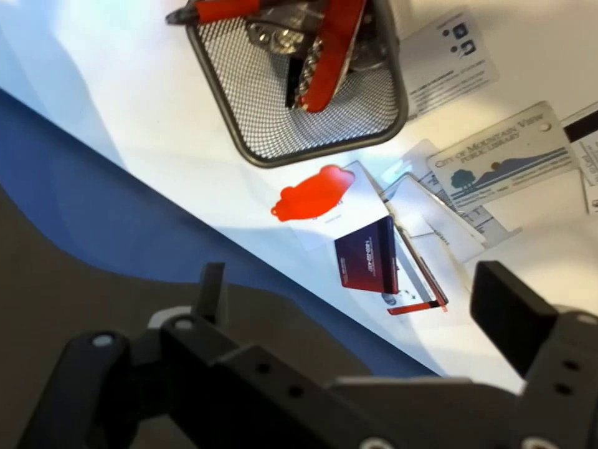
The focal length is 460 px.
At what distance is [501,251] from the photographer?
1.251 feet

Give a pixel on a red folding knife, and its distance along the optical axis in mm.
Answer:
(330,59), 262 mm

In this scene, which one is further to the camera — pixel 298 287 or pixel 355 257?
pixel 298 287

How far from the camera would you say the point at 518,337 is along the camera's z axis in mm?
137

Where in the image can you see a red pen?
(228, 9)

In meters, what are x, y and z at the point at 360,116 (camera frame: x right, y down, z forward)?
(0.032, -0.057, 0.246)

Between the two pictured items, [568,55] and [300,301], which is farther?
[300,301]

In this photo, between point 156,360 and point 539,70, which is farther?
point 539,70

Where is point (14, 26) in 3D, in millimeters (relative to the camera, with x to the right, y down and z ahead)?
(-253, -176, 389)

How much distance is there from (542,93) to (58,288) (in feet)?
1.102

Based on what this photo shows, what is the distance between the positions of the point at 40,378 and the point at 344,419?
8.80 inches

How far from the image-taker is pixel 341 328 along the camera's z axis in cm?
46.6

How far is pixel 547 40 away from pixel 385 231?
0.177 m

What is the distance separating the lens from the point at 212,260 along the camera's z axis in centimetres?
44.4

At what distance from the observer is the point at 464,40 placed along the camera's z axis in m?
0.300

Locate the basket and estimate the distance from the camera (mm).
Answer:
(260, 118), 265 mm

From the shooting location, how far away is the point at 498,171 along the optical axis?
0.343 meters

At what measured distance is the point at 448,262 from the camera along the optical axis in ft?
1.315

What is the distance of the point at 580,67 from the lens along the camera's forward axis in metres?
0.293
